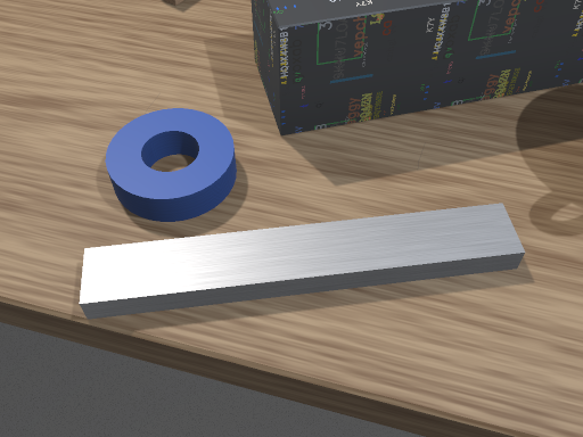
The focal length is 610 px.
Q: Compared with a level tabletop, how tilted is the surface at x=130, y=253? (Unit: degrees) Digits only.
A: 0
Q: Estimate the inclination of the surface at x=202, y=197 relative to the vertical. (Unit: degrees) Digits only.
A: 1
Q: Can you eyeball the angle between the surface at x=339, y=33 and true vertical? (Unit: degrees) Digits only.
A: 0
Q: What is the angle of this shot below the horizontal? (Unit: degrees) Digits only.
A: 51
